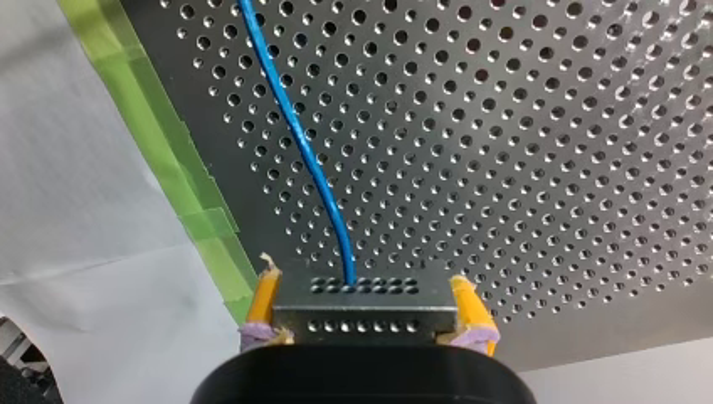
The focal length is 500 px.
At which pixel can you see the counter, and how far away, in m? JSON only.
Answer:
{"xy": [523, 127], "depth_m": 0.341}

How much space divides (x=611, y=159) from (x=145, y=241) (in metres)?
0.364

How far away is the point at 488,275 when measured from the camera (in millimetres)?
409

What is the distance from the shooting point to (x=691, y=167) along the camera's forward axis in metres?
0.344

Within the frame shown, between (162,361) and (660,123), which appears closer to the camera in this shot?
(660,123)

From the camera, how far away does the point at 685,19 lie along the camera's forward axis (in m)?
0.295

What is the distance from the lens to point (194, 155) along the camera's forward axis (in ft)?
1.222

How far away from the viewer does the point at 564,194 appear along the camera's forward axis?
363 millimetres

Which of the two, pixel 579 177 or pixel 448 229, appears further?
pixel 448 229

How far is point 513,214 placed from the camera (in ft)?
1.233

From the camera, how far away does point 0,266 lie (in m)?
0.481

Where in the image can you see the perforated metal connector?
(370, 318)

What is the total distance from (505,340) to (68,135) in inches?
15.40

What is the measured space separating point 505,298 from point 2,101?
1.361ft

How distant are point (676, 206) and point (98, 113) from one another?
41.8 cm

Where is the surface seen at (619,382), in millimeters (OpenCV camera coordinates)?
(238, 152, 465)

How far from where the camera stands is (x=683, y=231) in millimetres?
371

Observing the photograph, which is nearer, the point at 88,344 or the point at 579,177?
the point at 579,177

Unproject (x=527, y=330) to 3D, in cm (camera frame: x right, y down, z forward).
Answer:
(14.5, 9.9, 43.8)
